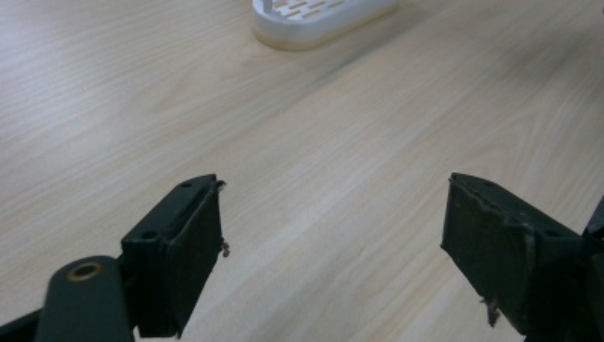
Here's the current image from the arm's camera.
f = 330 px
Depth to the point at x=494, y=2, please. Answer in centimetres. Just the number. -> 35.9
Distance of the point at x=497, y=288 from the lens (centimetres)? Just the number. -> 7.3
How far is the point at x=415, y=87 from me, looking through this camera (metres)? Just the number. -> 0.259
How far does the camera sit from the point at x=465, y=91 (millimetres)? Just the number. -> 260
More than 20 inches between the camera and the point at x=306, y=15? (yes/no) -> no
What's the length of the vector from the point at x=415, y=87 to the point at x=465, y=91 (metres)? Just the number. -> 0.041
